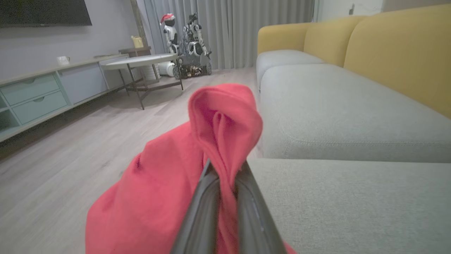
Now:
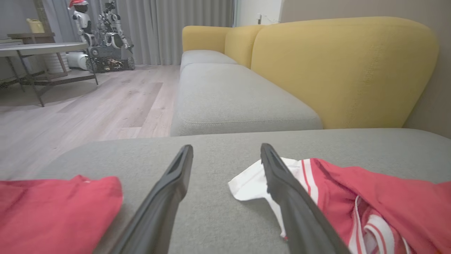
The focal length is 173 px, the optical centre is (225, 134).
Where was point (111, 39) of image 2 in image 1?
[193, 48]
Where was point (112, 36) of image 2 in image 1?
[194, 45]
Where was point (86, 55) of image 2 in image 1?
[173, 64]
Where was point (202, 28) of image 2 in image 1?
[279, 27]
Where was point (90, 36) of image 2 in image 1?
[176, 46]
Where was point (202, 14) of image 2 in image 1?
[277, 13]
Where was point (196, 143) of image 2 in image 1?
[329, 177]
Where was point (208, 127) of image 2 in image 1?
[322, 147]
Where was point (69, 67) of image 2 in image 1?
[160, 75]
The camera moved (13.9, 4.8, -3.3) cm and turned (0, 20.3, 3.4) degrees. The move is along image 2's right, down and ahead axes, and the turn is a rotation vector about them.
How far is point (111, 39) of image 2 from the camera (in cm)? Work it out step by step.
Same point in image 1: (193, 48)
Lens distortion: too large to triangulate
Estimated depth ≈ 261.5 cm
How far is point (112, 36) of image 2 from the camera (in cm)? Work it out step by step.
Same point in image 1: (194, 45)
Lens distortion: too large to triangulate
Estimated depth ≈ 258.5 cm
